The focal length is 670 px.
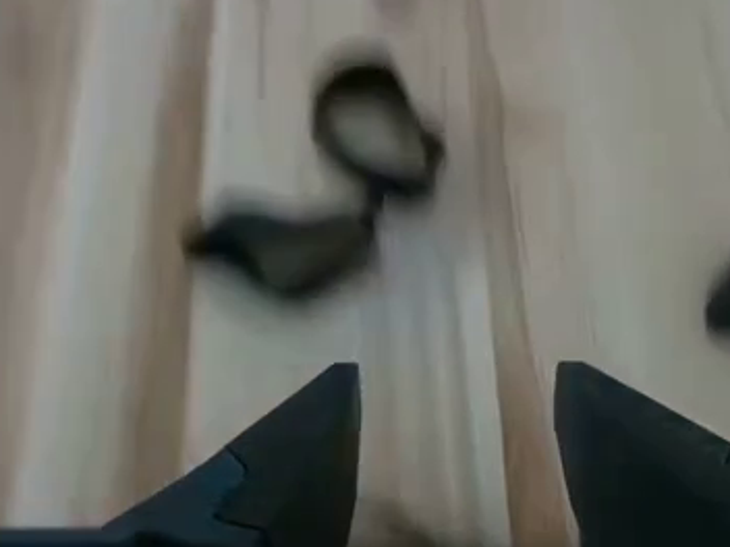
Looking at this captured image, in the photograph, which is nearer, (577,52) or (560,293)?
(560,293)

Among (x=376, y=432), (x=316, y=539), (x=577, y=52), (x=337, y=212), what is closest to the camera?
(x=316, y=539)

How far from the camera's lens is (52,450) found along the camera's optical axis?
0.185 meters

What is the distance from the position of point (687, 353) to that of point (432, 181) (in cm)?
9.4

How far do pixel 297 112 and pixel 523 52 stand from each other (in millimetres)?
82

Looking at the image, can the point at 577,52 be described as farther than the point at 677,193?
Yes

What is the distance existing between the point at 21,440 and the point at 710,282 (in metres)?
0.205

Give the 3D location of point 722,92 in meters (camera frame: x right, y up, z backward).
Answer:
(0.126, 0.064, -0.229)

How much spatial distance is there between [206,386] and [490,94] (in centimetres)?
13.2

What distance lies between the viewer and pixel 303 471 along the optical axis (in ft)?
0.223

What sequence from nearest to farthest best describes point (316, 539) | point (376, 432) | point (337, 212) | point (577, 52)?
point (316, 539) < point (376, 432) < point (337, 212) < point (577, 52)

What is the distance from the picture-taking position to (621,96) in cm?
22.7

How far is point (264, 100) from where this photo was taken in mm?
226

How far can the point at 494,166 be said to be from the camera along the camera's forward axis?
0.217 m

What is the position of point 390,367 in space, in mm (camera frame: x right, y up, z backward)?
(8, -27, -193)

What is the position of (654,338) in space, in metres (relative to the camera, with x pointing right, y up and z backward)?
(0.087, -0.020, -0.196)

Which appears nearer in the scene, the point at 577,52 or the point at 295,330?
the point at 295,330

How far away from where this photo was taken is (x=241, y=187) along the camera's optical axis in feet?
0.701

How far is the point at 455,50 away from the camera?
234 mm

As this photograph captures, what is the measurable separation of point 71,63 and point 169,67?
0.032 m

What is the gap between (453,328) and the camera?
0.647ft

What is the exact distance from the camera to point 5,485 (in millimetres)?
181

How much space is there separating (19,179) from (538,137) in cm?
16.6
